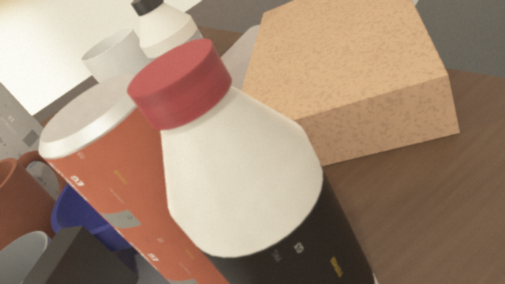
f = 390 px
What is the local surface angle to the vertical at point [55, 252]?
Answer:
90 deg.
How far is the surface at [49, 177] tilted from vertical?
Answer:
2 deg.
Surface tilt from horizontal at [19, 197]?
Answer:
87 deg.
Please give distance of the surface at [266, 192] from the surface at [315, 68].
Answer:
7.5 inches.
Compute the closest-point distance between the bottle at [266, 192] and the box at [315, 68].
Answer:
2.9 inches.
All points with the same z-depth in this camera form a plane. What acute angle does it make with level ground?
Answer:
58 deg.
